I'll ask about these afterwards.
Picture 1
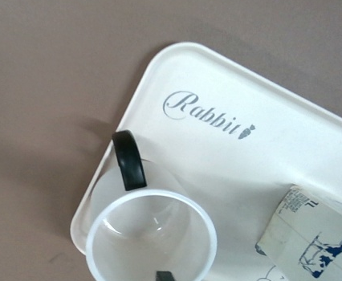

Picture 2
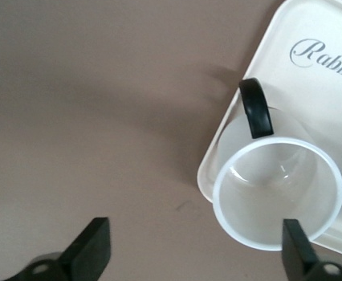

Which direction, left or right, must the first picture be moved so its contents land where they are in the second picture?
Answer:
right
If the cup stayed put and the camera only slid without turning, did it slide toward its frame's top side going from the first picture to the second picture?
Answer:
no
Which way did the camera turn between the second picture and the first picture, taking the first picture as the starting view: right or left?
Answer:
left
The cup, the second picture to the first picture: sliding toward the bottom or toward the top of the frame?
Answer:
toward the bottom
